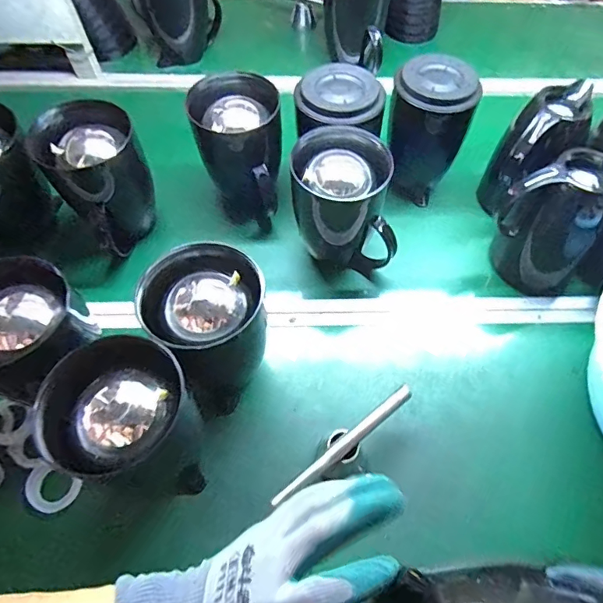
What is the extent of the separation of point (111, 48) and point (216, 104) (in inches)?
18.22

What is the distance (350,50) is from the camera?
92.2 cm

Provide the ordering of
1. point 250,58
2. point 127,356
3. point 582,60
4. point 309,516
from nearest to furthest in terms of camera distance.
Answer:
point 309,516
point 127,356
point 582,60
point 250,58

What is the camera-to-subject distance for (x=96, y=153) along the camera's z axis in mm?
627

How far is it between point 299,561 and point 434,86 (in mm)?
613

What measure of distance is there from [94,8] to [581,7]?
1144mm

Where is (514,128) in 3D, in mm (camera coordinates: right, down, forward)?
(326, -263, 675)

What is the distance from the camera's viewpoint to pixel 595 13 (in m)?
1.094

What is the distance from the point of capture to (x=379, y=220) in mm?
621

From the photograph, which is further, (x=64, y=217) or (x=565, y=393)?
(x=64, y=217)

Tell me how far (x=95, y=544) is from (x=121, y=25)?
983 millimetres

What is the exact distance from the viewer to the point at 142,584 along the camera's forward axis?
13.04 inches

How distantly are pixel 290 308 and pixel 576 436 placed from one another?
1.406 ft

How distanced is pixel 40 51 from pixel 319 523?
110.4cm

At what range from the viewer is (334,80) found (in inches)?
25.42

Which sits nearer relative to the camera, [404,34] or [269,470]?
[269,470]

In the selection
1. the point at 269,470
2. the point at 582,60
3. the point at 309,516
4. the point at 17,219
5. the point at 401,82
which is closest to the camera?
the point at 309,516

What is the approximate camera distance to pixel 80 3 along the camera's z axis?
892mm

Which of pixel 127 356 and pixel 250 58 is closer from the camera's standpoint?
pixel 127 356

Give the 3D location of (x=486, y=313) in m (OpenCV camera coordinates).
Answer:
(0.293, 0.019, 0.705)

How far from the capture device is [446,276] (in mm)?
746

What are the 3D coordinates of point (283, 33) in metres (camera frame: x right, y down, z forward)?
(-0.041, -0.674, 1.151)

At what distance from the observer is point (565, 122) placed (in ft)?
2.004
